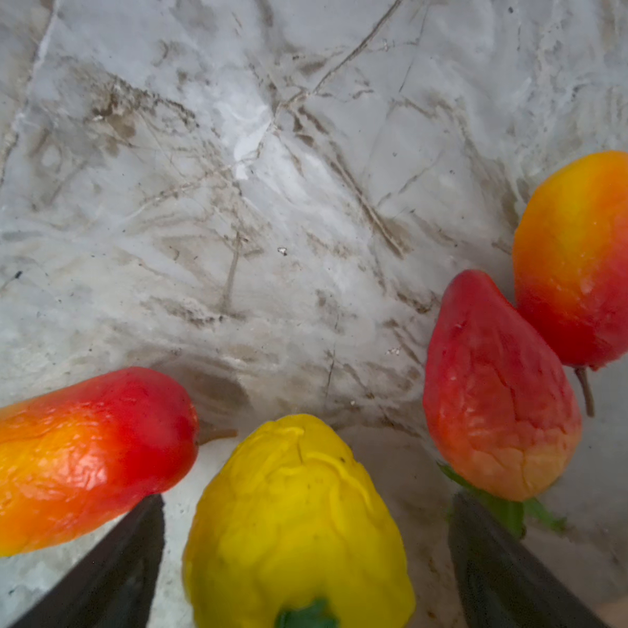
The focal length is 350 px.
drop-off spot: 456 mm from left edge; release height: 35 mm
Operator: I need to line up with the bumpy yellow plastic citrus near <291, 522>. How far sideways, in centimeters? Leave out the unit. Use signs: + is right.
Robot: -0.3
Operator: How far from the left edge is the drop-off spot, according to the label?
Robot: 456 mm
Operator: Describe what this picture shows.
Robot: Four shiny artificial fruits or vegetables in yellow, red and orange lie on a scuffed grey marble-patterned surface, with two dark gripper fingers at the bottom edge.
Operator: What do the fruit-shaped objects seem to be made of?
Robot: Plastic or coated foam
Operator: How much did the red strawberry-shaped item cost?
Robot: I can't tell its price from the photo.
